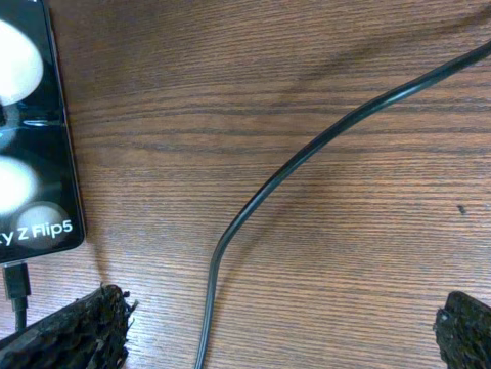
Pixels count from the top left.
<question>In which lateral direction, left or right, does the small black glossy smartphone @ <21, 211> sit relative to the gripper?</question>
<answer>left</answer>
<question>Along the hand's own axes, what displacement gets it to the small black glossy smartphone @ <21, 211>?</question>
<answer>15.6 centimetres to the left, 2.4 centimetres down, 9.5 centimetres forward</answer>
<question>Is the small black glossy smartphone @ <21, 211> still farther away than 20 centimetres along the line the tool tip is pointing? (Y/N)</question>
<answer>N</answer>
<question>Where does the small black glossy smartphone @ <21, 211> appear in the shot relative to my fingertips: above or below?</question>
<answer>above</answer>
